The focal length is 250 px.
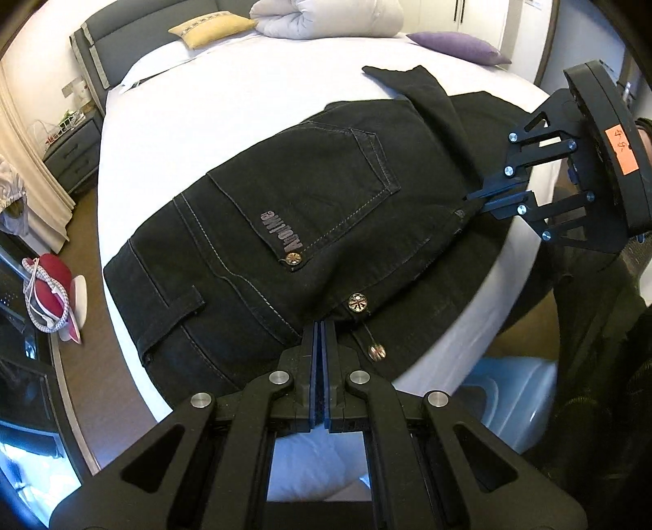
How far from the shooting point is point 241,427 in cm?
5.5

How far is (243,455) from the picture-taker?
0.147 feet

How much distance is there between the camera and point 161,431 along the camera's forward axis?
0.155 feet

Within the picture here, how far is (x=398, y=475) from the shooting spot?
3.7cm

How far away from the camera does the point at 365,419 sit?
0.06m

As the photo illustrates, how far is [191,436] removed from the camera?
0.159ft

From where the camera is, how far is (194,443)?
0.05 metres

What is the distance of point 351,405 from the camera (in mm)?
70
